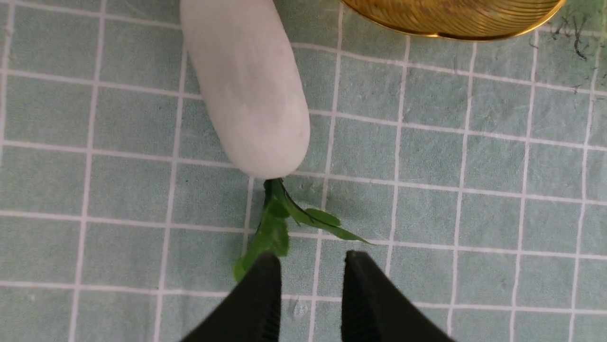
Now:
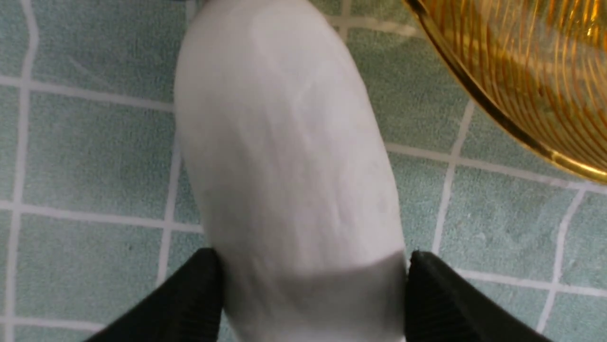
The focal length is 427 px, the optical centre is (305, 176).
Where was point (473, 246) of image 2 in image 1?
[354, 101]
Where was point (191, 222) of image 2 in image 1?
[194, 93]
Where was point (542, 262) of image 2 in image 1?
[393, 110]
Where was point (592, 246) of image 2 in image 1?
[420, 100]
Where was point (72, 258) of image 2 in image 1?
[127, 113]
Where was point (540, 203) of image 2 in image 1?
[387, 76]
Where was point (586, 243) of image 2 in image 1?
[416, 99]
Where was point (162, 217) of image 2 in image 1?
[177, 90]
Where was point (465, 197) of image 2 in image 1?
[348, 73]
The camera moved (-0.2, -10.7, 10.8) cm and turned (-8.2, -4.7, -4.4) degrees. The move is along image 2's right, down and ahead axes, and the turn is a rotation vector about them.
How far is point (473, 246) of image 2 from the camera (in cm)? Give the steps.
Match in image 1: (354, 101)
Lens distortion: small
With the camera's turn undone = (354, 101) rotated by (8.2, 4.7, 4.4) degrees = (401, 40)
Shift in y = 40 − 246 = -206 px
Pixels from centre = 40 − 176 = -136 px
Depth = (focal length × move down − pixels from centre × move ahead) / shift = (427 × (-10.7) − (-136) × 10.8) / (-206) = (-4568.9 − (-1468.8)) / (-206) = -3100.1 / (-206) = 15.0 cm
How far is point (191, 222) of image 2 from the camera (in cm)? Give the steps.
Match in image 1: (194, 93)
Lens distortion: small
With the camera's turn undone = (194, 93) rotated by (8.2, 4.7, 4.4) degrees = (236, 22)
Shift in y = 22 − 222 = -200 px
Pixels from centre = 22 − 176 = -154 px
Depth = (focal length × move down − pixels from centre × move ahead) / shift = (427 × (-10.7) − (-154) × 10.8) / (-200) = (-4568.9 − (-1663.2)) / (-200) = -2905.7 / (-200) = 14.5 cm
